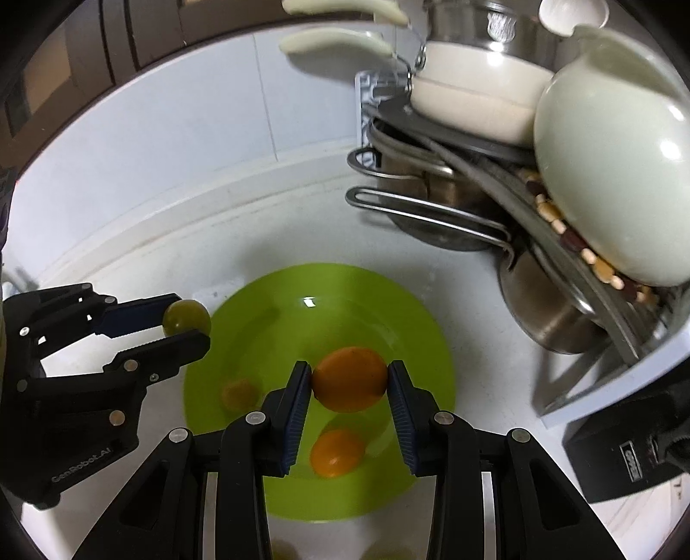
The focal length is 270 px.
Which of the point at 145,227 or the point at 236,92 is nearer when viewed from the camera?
the point at 236,92

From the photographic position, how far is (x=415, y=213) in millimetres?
221

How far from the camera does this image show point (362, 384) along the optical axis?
10.9 centimetres

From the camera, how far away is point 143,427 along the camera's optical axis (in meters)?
0.179

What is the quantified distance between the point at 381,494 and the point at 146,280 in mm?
369

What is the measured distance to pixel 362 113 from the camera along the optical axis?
29.0 cm

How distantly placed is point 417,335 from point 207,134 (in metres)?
0.356

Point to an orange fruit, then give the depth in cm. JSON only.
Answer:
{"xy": [349, 378], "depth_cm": 11.0}

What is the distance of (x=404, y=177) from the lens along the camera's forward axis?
222 millimetres

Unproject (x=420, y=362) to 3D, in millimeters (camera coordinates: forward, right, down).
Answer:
(201, 56, 52)

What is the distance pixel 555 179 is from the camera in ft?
0.361

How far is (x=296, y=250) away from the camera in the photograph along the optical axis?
29.9 cm

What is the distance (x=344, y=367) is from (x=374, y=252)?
19.9 centimetres

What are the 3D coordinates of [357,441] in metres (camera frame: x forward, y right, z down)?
(0.155, 0.005, 0.094)

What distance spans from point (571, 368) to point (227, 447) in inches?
11.62

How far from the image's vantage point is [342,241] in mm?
305

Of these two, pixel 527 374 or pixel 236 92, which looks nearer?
pixel 527 374

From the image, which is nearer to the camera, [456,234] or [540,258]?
[540,258]
